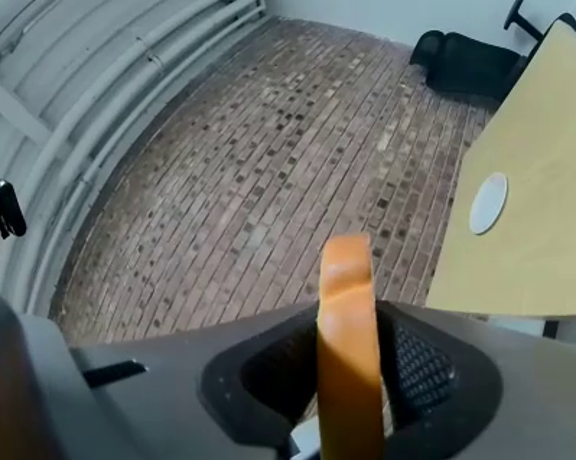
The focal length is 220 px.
depth check: point <299, 129> beyond point <280, 240>? Write 1 for yes and 0 for no. 1
From this vantage point, how far off is point <377, 0> in inches? 37.2 in
Next, the distance between point <377, 0> and point <299, 129>. Report lengths in inches. 46.6 in
At what distance from the camera does point <355, 335> appear in inches? 3.4 in
How far back from the lens is point <365, 114> in inches? 39.9 in
I want the one farther from the camera, point <298, 65> or point <335, 126>. point <298, 65>
Distance from point <298, 65> to point <280, 240> in inches? 46.6 in
